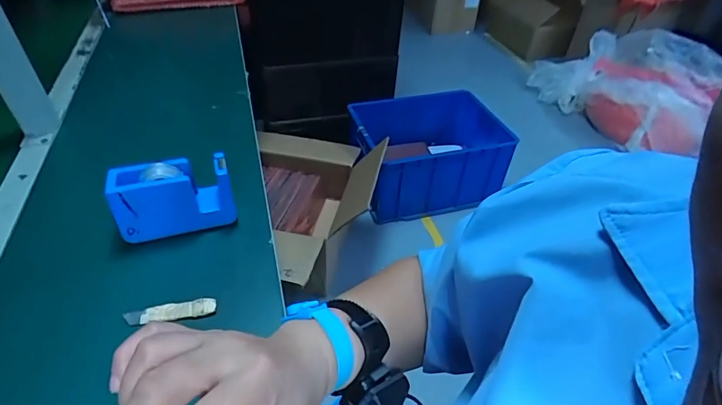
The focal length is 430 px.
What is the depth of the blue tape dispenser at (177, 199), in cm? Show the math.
Opposite edges: (108, 207), (230, 183)
Real span ~ 14.6 cm
Apparent span = sqrt((230 - 108)**2 + (207 - 183)**2) = 124 px
Depth = focal length * real span / apparent span = 430 * 14.6 / 124 = 50.6 cm
